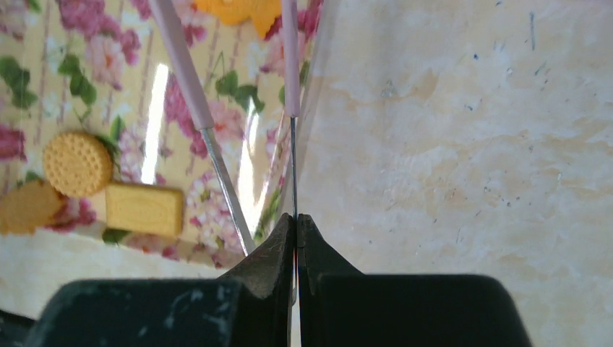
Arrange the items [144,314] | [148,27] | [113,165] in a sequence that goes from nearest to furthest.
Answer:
[144,314], [148,27], [113,165]

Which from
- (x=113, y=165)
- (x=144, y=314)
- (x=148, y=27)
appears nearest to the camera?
(x=144, y=314)

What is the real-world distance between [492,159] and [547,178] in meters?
0.043

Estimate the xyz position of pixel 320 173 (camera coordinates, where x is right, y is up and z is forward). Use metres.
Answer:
(0.010, 0.001, 0.231)

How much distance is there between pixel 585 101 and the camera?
213mm

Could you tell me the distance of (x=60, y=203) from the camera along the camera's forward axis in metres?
0.228

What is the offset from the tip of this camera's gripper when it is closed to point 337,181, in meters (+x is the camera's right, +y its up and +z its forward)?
(0.027, 0.016, 0.083)

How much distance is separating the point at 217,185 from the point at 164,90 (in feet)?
0.252

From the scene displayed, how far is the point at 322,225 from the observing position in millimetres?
239

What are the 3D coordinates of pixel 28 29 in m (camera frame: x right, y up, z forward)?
(-0.195, 0.103, 0.217)

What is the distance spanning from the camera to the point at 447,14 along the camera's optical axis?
0.678ft

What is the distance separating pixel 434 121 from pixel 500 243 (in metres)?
0.108

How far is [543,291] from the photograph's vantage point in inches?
9.47

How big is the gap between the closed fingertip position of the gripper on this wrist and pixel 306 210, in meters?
0.088

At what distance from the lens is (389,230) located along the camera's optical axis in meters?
0.237

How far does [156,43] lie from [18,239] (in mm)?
199

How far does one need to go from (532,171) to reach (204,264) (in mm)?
249

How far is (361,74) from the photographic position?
0.217 metres

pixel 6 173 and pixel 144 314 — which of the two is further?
pixel 6 173

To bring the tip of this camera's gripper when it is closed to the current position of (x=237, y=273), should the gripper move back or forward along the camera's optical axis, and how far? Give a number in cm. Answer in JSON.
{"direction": "back", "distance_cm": 7.0}

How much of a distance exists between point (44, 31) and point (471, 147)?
0.313 meters

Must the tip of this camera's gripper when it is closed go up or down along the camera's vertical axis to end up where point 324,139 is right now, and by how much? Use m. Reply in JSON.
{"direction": "up", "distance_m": 0.046}

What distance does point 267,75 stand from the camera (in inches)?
8.47

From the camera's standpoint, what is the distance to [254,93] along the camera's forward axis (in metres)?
0.218

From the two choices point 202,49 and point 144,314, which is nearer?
point 144,314

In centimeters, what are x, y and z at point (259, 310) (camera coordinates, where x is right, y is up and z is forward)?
(-0.7, -2.0, 4.5)

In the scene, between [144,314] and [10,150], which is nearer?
[144,314]
